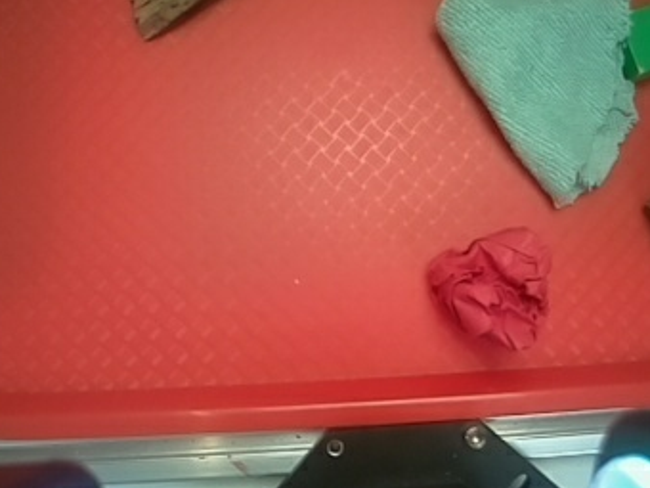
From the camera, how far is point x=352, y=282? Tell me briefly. Along the camera's viewing axis, point x=352, y=282 is 11.1 in out.
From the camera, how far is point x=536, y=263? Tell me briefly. Along the camera's viewing axis, point x=536, y=263 is 9.5 in out.
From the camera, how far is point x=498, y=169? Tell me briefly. Along the camera's viewing axis, point x=498, y=169 is 11.1 in out.
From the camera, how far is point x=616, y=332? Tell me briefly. Along the camera's viewing axis, point x=616, y=332 is 10.6 in out.
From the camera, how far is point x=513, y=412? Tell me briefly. Along the camera's viewing axis, point x=513, y=412 is 10.0 in out.
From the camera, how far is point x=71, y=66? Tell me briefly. Along the camera's viewing axis, point x=71, y=66 is 11.6 in out.
